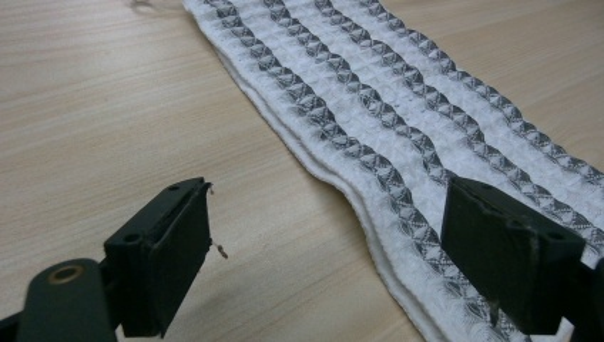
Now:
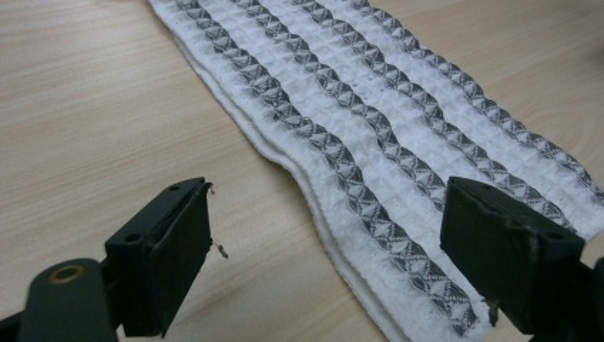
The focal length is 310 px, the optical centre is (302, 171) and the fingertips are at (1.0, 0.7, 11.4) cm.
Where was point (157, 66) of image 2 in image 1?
[203, 82]
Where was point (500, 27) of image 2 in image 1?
[531, 50]
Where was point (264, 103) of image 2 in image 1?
[310, 122]
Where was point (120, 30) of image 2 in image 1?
[166, 46]
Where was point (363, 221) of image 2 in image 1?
[416, 244]
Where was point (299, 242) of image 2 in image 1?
[351, 263]
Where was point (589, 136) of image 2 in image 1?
out of view
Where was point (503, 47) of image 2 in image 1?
[535, 70]
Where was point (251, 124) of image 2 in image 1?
[299, 143]
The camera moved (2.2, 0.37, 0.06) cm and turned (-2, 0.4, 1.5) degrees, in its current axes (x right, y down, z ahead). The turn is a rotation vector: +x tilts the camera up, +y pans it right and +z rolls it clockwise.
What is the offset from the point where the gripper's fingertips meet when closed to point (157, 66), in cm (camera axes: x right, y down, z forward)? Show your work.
Same point in image 1: (203, 82)
Lens distortion: small
With the camera's turn undone = (203, 82) rotated by (2, -0.4, -1.5) degrees = (197, 73)
Parallax in x = 197 - 157 = 40 px
Pixels from centre = 197 - 302 = -105 px
Depth = (focal length * move right - pixels from centre * move ahead) / parallax = (310 * 2.2 - (-105) * 0.06) / 40 = (682 - (-6.3)) / 40 = 688.3 / 40 = 17.2 cm
Right of the camera = (x - centre x) * depth / focal length = (157 - 302) * 17.2 / 310 = -8.0 cm
Down from the camera = (y - centre y) * depth / focal length = (66 - 171) * 17.2 / 310 = -5.8 cm
Offset = (right, down, depth) - fingertips = (-8.0, -5.8, 17.2) - (1.0, 0.7, 11.4) = (-9.0, -6.5, 5.8) cm
Would closing now pinch that exact spot? no
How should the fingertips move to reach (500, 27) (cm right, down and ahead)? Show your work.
Same point in image 1: (531, 50)
Lens distortion: small
With the camera's turn undone = (531, 50) rotated by (2, -0.4, -1.5) degrees = (528, 32)
Parallax in x = 528 - 500 = 28 px
Pixels from centre = 528 - 302 = 226 px
Depth = (focal length * move right - pixels from centre * move ahead) / parallax = (310 * 2.2 - 226 * 0.06) / 28 = (682 - 13.56) / 28 = 668.44 / 28 = 23.9 cm
Right of the camera ≈ 15.5 cm
Down from the camera ≈ -11.2 cm
Offset = (right, down, depth) - fingertips = (15.5, -11.2, 23.9) - (1.0, 0.7, 11.4) = (14.5, -11.9, 12.5) cm
Would closing now pinch that exact spot? no
